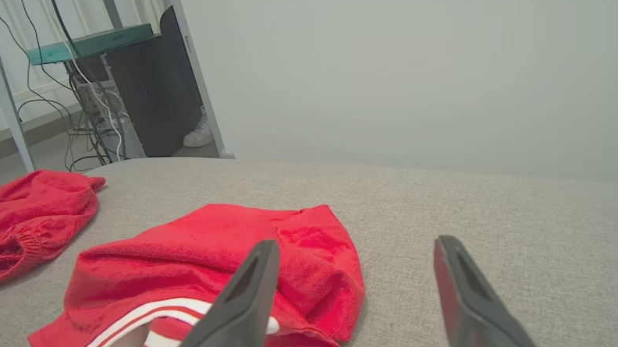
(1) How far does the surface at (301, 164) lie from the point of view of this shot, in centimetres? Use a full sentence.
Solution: The surface at (301, 164) appears at a camera distance of 52.8 centimetres.
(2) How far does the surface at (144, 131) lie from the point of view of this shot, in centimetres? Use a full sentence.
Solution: The surface at (144, 131) appears at a camera distance of 159.8 centimetres.
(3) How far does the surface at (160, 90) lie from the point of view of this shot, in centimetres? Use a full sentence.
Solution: The surface at (160, 90) appears at a camera distance of 167.9 centimetres.
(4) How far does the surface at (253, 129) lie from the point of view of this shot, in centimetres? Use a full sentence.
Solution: The surface at (253, 129) appears at a camera distance of 92.2 centimetres.
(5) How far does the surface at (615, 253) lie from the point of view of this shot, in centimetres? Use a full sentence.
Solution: The surface at (615, 253) appears at a camera distance of 25.3 centimetres.
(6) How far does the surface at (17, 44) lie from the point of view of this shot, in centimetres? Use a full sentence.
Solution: The surface at (17, 44) appears at a camera distance of 232.9 centimetres.
